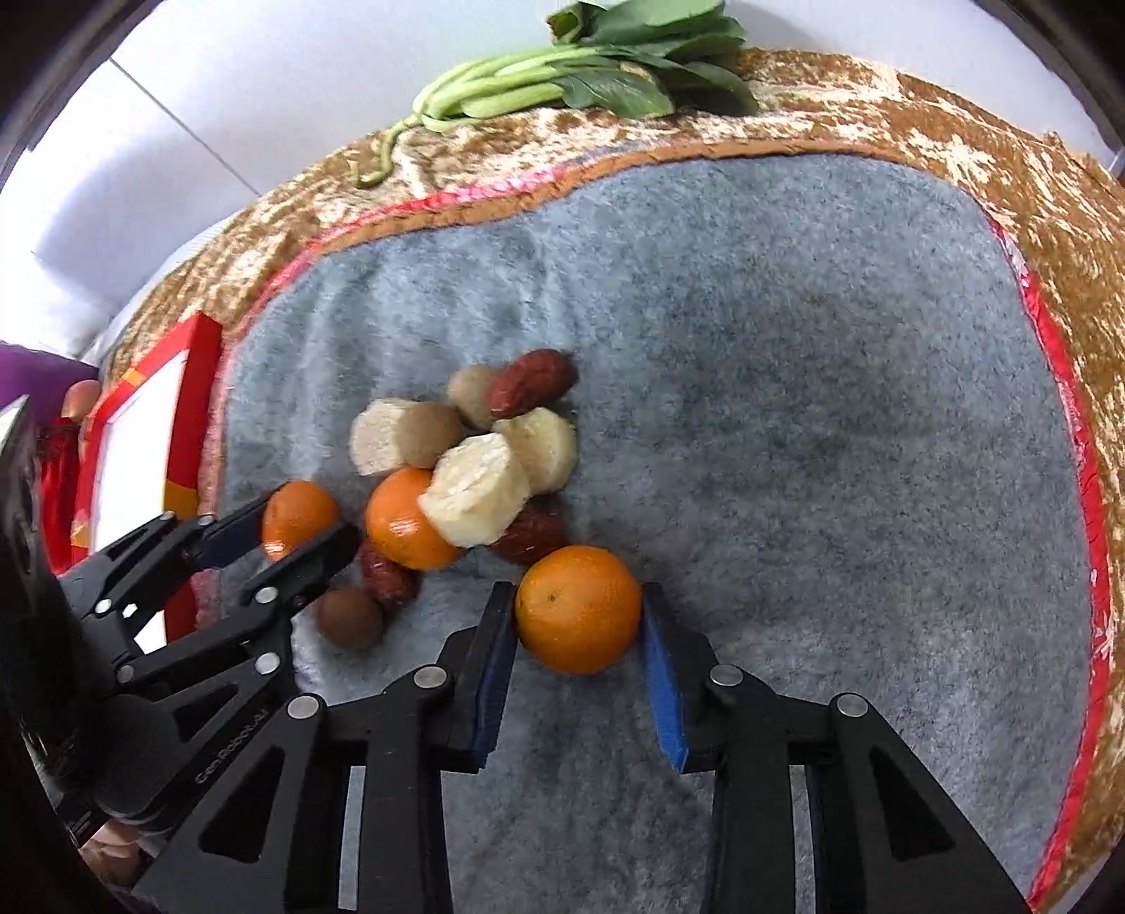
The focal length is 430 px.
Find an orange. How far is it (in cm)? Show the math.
Position in the image: (580, 597)
Edge pixels: (577, 545), (577, 673)
Size in the image = 673 - 545 = 128 px
True size ≈ 3.3 cm
Depth = focal length * true size / size in the image = 430 * 3.3 / 128 = 11.1 cm
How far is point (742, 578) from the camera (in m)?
0.11
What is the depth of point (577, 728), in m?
0.11
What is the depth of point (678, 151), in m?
0.13
